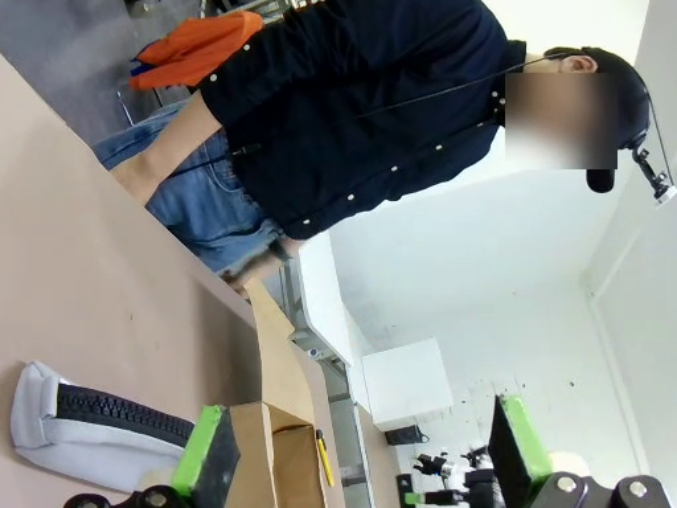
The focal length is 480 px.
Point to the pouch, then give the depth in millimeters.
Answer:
(91, 422), 297 millimeters

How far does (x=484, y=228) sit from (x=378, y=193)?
2.015 meters

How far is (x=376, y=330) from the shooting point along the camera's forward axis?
353.3 cm

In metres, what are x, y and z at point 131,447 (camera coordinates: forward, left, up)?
(0.341, 0.167, -0.156)

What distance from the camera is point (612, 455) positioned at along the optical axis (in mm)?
2871

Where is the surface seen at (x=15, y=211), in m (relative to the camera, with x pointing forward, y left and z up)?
(0.365, 0.293, 0.041)

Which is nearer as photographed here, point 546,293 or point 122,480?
point 122,480

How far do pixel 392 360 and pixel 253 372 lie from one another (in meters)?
1.728

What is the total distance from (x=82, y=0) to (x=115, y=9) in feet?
1.082

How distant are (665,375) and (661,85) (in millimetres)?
1735

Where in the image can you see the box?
[282, 470]

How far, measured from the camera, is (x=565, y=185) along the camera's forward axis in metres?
2.485

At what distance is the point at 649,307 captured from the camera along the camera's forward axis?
98.05 inches

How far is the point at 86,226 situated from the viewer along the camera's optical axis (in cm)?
47.3

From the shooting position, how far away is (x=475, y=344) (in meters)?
3.477

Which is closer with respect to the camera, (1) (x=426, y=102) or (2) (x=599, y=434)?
(1) (x=426, y=102)

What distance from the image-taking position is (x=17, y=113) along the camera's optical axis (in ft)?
1.275

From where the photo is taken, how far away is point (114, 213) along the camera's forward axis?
0.535 m

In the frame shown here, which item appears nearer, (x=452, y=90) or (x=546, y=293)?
(x=452, y=90)
